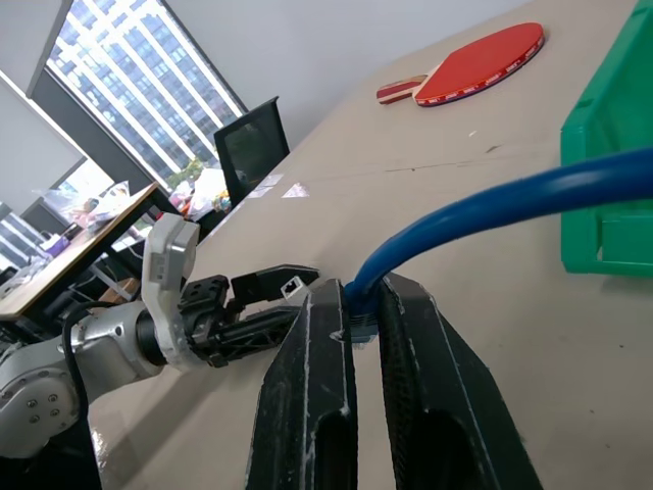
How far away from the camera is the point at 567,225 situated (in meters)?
0.174

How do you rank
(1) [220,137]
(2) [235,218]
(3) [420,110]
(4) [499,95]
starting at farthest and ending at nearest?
(1) [220,137]
(2) [235,218]
(3) [420,110]
(4) [499,95]

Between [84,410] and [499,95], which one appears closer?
[84,410]

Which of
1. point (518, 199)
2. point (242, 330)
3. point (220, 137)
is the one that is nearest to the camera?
point (518, 199)

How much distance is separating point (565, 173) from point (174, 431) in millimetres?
330

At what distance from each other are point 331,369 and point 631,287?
0.174m

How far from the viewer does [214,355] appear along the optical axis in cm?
28.6

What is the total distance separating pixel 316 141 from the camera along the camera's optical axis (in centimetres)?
68.1

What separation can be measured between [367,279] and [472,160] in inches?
11.38

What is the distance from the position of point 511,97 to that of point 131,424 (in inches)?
18.13

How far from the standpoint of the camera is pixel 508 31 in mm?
476

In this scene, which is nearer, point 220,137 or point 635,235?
point 635,235

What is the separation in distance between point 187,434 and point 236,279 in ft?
0.398

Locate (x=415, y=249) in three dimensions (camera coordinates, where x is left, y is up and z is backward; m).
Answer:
(-0.016, -0.001, -0.070)

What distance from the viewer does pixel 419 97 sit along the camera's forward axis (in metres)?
0.503

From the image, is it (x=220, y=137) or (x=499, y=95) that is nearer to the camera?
(x=499, y=95)

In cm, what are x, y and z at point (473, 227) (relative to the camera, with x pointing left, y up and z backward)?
(-2.4, 0.3, -6.4)

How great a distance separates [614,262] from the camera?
0.546ft

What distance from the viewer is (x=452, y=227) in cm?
6.5

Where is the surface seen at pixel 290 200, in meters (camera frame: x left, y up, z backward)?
(0.041, 0.060, -0.546)

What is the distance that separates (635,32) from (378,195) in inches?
9.24

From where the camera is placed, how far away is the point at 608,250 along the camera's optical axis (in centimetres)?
16.9

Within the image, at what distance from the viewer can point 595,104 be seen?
16.5 cm
